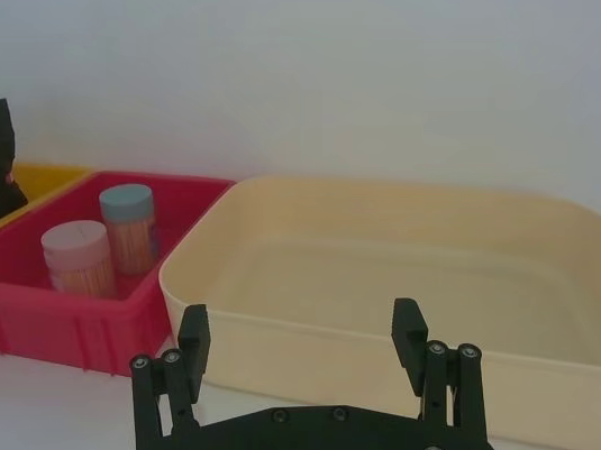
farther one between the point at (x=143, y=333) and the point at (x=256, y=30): The point at (x=256, y=30).
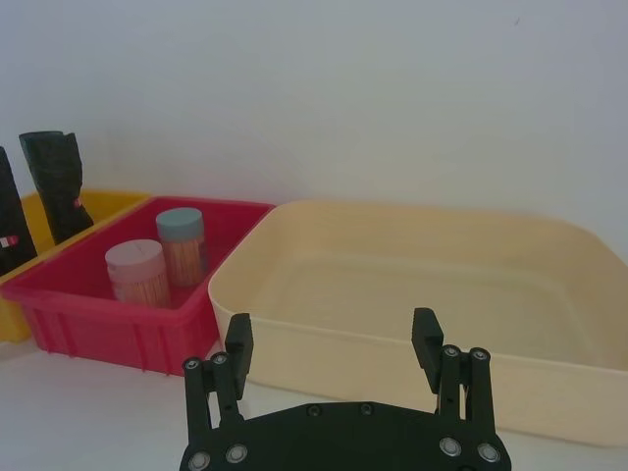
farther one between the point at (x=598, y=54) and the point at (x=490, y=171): The point at (x=490, y=171).
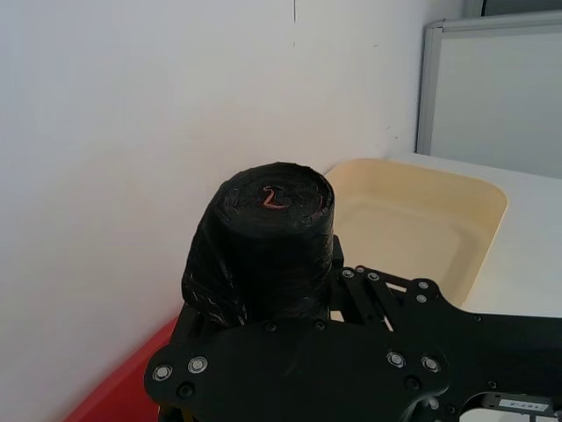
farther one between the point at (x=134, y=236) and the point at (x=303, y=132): The point at (x=303, y=132).
